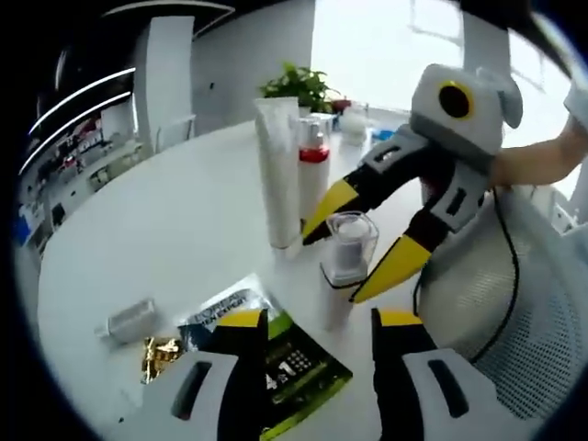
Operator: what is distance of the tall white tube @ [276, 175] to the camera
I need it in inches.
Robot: Roughly 6.4 in
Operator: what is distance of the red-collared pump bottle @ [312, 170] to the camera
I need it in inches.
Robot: Roughly 7.9 in
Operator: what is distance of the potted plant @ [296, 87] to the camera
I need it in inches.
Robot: Roughly 29.4 in
